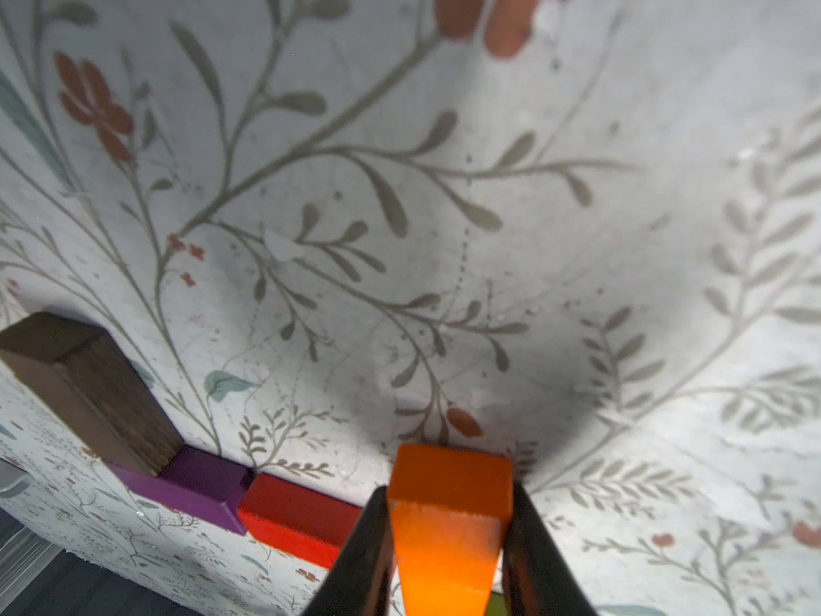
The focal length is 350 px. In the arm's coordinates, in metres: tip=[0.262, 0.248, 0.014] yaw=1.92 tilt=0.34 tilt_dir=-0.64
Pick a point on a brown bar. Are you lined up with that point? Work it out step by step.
Brown bar: at (62, 355)
Where the gripper would land: (459, 498)
Gap right in the image ~ -0.118 m
Gap up in the image ~ 0.025 m
Image right, in the arm's axes = (cos(yaw), sin(yaw)) = (cos(1.92), sin(1.92)) = (-0.342, 0.940)
Image up, in the arm's axes = (-sin(yaw), cos(yaw)) = (-0.940, -0.342)
Move = gap right * image right + gap up * image up = -0.118 * (-0.342, 0.940) + 0.025 * (-0.940, -0.342) = (0.017, -0.119) m
Goal = tip + move = (0.262, 0.248) + (0.017, -0.119) = (0.279, 0.129) m
Length of the move = sqrt(0.017**2 + (-0.119)**2) = 0.120 m
Lined up (within 0.02 m)? 0.120 >= 0.02, so no
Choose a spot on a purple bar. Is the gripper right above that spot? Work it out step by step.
Purple bar: at (202, 484)
Where the gripper would land: (459, 498)
Gap right in the image ~ -0.102 m
Gap up in the image ~ -0.036 m (measured in the arm's xy plane; from this camera angle, the point appears above the landing spot)
Image right, in the arm's axes = (cos(yaw), sin(yaw)) = (cos(1.92), sin(1.92)) = (-0.342, 0.940)
Image up, in the arm's axes = (-sin(yaw), cos(yaw)) = (-0.940, -0.342)
Move = gap right * image right + gap up * image up = -0.102 * (-0.342, 0.940) + (-0.036) * (-0.940, -0.342) = (0.069, -0.084) m
Goal = tip + move = (0.262, 0.248) + (0.069, -0.084) = (0.331, 0.164) m
Length of the move = sqrt(0.069**2 + (-0.084)**2) = 0.109 m
Lined up (within 0.02 m)? 0.109 >= 0.02, so no
